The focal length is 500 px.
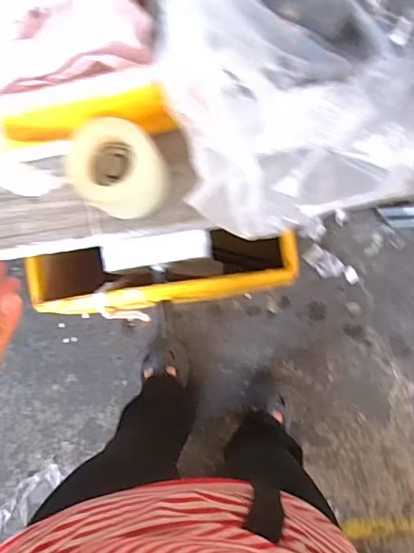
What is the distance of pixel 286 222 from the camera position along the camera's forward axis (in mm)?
397

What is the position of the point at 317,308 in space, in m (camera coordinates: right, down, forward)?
(0.265, 0.077, 1.189)

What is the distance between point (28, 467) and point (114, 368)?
12.95 inches

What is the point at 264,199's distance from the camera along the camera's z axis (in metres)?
0.389

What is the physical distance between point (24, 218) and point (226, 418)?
0.847 m

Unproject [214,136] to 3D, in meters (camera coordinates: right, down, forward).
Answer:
(0.006, -0.104, 0.372)

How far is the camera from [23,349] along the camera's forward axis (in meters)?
1.276

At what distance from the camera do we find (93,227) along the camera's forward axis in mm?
463

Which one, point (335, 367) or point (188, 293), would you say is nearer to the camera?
point (188, 293)

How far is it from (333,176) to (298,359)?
82.6 centimetres

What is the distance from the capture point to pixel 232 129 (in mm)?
367

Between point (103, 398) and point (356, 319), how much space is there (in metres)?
0.653

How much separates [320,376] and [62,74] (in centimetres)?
96.9

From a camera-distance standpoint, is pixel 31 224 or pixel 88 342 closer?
pixel 31 224

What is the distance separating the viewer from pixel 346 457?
1161mm

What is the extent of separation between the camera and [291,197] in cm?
39.7

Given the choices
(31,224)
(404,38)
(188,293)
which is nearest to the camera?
(404,38)

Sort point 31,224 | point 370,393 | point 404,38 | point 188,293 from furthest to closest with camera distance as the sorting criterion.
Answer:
point 370,393
point 188,293
point 31,224
point 404,38

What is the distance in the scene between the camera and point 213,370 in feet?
3.971

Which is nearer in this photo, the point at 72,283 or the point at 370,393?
the point at 72,283

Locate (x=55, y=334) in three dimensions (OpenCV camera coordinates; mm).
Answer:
(-384, 149, 1280)

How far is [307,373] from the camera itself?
3.895ft

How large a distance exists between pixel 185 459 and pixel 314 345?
0.401 meters
